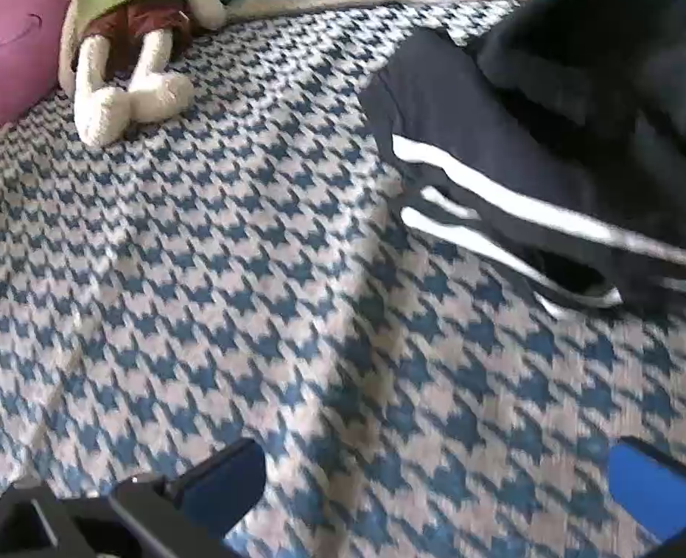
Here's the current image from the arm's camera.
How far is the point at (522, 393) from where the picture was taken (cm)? 20.0 cm
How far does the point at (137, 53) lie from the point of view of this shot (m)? 0.434 m
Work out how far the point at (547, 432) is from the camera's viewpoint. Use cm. 18.7 cm
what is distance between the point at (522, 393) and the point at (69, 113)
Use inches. 17.9 in
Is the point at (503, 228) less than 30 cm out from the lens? Yes
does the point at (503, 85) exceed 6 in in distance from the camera Yes
